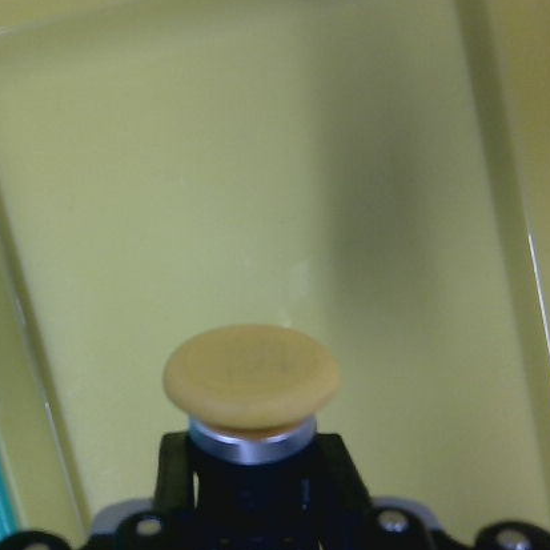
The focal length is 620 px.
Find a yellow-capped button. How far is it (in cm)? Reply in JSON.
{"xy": [244, 376], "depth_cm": 14.4}
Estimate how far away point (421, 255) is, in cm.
25.8
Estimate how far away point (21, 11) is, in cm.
24.3
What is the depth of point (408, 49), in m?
0.248
